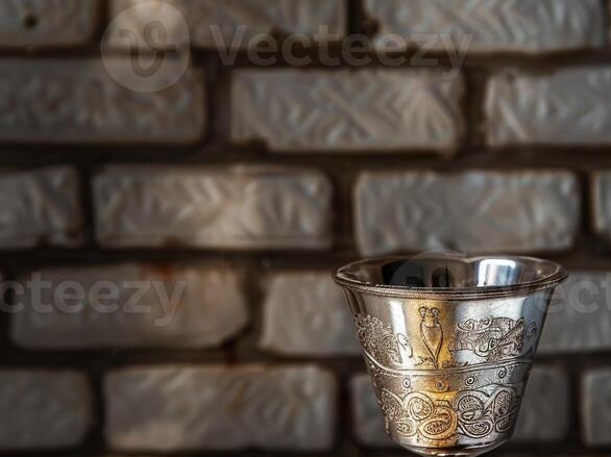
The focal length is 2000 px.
From the camera's point of view, is the silver goblet @ (450, 372) or the spot at pixel (93, 412) farther away?
Answer: the spot at pixel (93, 412)
Distance from the silver goblet @ (450, 372) to the goblet rim @ (458, 290), in centimetres? Round it. Say it as you would aloud.
Answer: four centimetres
Which has the larger distance to the camera, the goblet rim @ (458, 290) or the spot at pixel (392, 152)?
Answer: the spot at pixel (392, 152)
Depth of the spot at pixel (97, 62) from the viewer, in centimetres? Round it. Say it as you would aloud.
Answer: one hundred centimetres
How far is the spot at pixel (320, 395) from where the picture was taken, in centimetres? Round it. Say it as you would aloud.
Answer: one hundred two centimetres
